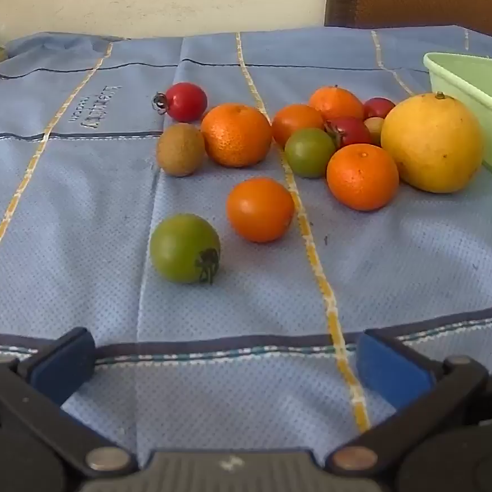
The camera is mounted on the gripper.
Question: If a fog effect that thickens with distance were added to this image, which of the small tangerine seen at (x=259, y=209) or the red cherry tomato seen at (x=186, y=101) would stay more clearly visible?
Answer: the small tangerine

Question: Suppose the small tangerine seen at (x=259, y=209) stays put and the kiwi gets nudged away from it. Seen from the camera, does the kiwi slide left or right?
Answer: left

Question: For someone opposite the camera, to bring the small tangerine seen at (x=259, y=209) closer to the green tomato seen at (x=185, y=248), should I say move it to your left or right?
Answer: right

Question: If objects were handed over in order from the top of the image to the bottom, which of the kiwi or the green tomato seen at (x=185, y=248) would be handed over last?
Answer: the green tomato

